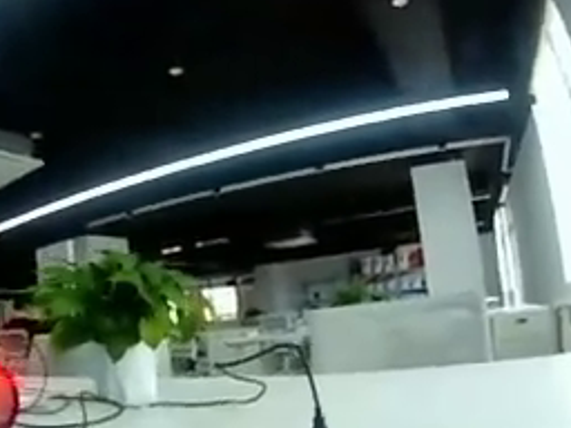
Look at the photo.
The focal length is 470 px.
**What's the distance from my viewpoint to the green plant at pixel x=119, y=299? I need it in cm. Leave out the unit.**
88

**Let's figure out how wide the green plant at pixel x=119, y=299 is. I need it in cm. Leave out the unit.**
19

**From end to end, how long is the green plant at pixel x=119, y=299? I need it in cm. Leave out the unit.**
30

